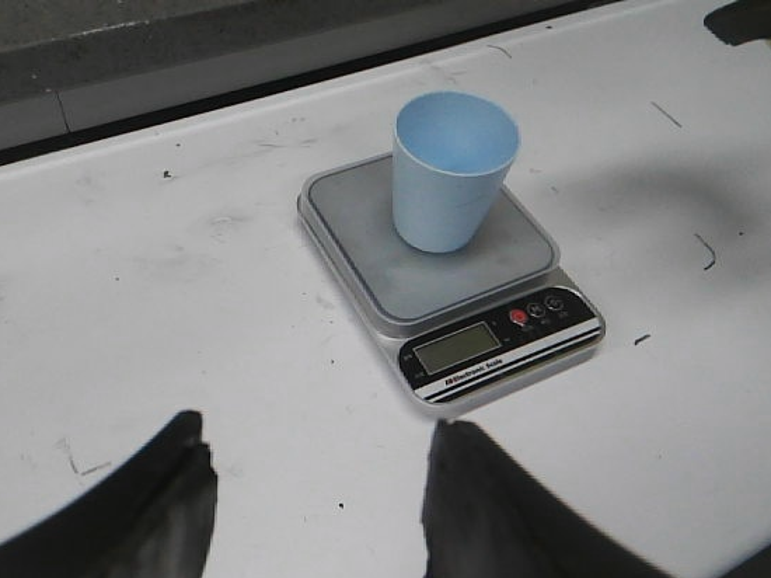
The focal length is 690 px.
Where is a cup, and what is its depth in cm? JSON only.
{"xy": [454, 136], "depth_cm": 44.8}
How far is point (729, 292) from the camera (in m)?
0.503
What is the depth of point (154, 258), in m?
0.495
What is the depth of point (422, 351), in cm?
43.1
